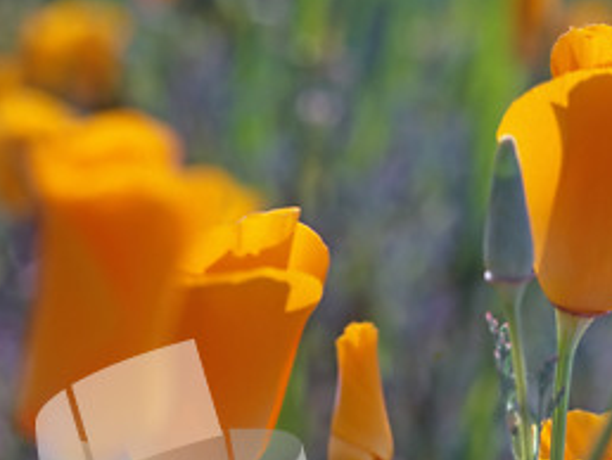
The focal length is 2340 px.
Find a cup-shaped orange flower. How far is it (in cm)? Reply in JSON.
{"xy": [119, 250], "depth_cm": 26.7}
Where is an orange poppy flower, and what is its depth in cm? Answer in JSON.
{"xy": [238, 342], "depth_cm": 32.3}
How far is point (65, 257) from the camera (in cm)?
26.8
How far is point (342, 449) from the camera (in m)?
0.40
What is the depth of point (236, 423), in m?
0.34
